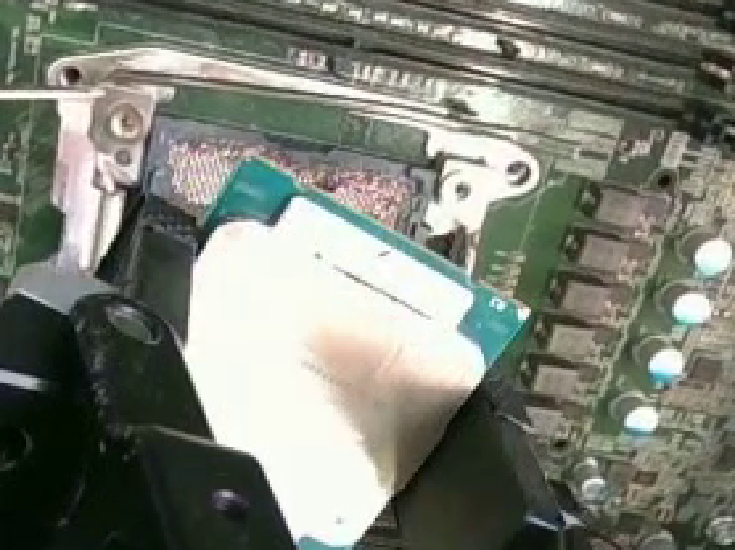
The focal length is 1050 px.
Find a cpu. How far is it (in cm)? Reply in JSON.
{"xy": [326, 390], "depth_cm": 14.9}
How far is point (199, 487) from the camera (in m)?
0.090
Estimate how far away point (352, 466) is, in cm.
15.5
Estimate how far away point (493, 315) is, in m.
0.147
